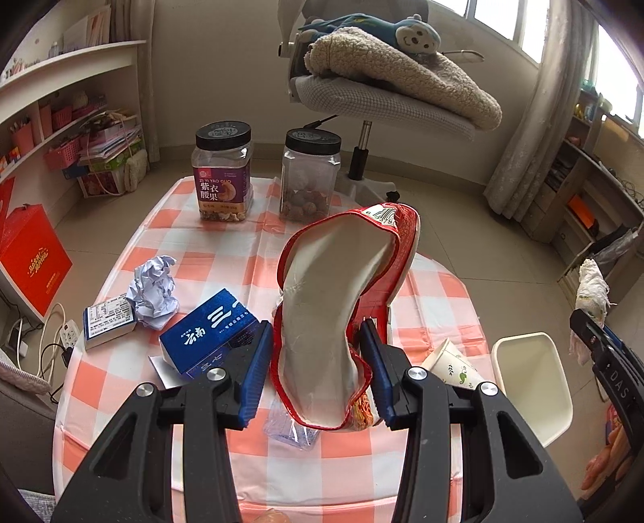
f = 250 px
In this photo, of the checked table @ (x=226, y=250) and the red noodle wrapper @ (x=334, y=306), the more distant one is the checked table.
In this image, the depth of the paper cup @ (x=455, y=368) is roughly 233 millimetres.
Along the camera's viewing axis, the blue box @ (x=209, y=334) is 240 millimetres out.
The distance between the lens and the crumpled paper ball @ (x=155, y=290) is 251 millimetres.
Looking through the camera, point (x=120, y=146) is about 752 millimetres away.
